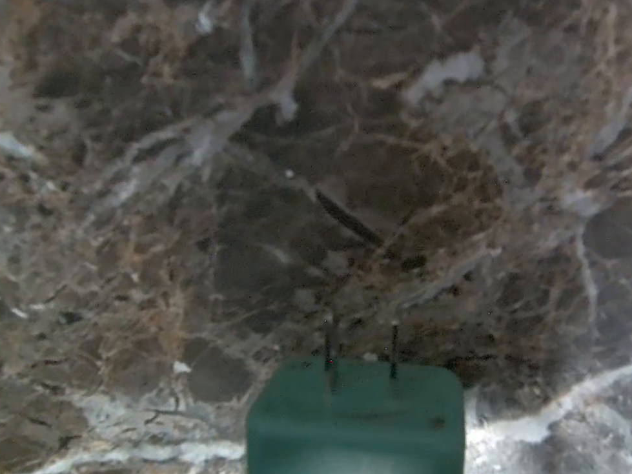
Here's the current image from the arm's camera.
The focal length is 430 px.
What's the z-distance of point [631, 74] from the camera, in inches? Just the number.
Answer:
3
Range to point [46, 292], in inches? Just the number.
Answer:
5
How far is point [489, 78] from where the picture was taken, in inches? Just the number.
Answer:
3
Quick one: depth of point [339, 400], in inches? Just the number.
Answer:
3
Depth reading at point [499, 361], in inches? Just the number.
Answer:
4
